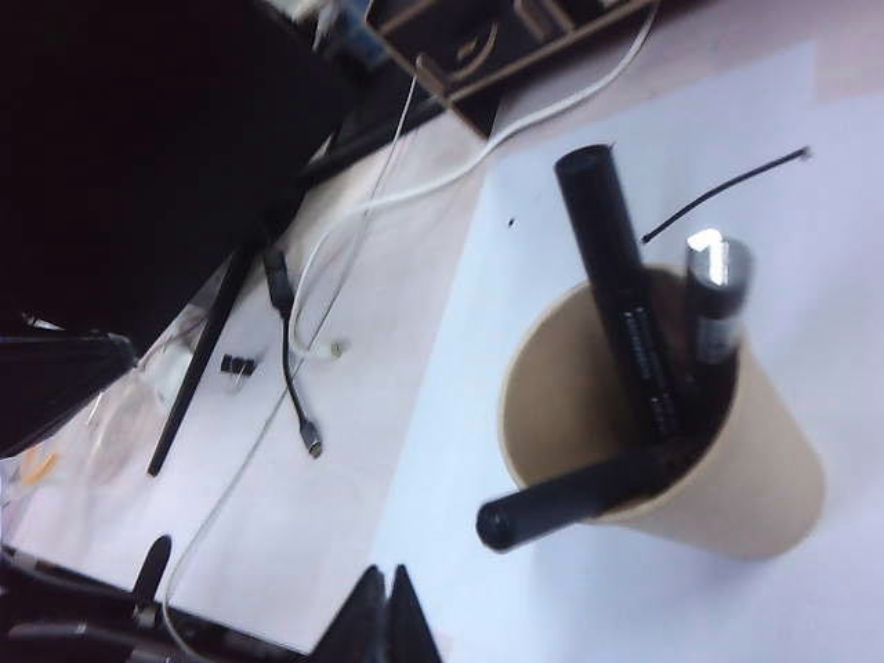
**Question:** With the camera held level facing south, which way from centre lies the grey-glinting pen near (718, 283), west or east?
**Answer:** west

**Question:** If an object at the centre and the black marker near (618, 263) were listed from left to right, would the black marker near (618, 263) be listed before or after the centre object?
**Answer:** after

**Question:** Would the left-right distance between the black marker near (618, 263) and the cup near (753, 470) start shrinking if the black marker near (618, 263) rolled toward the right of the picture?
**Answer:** yes

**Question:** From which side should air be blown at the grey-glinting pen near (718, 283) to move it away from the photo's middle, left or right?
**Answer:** left

